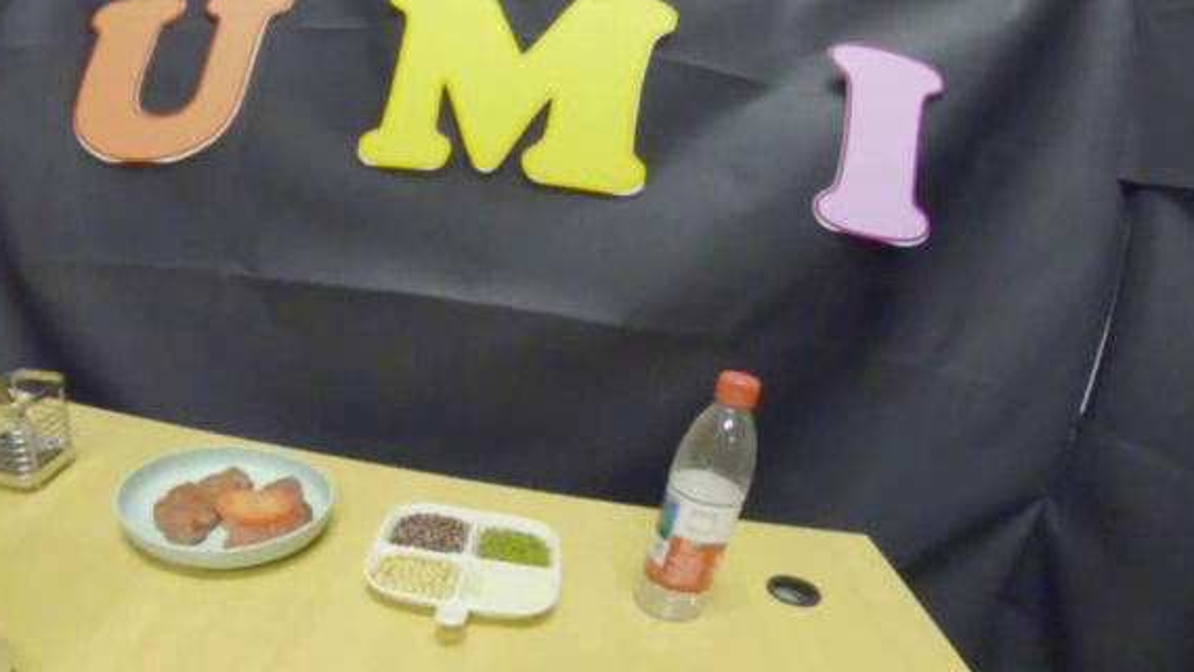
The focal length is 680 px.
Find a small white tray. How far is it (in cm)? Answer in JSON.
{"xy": [500, 591], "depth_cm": 51.7}
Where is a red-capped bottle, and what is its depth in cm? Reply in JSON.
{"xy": [714, 465], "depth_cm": 51.5}
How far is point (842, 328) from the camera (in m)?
0.853
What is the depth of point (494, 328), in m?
0.812
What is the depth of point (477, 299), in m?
0.800
